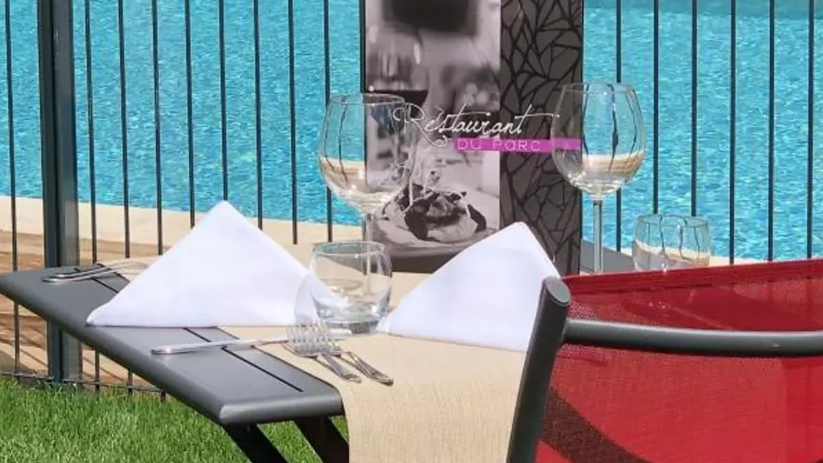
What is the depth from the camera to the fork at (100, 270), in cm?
371.1
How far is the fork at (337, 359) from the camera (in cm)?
324.8
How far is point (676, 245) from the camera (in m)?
3.502
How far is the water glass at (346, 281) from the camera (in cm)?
328.9
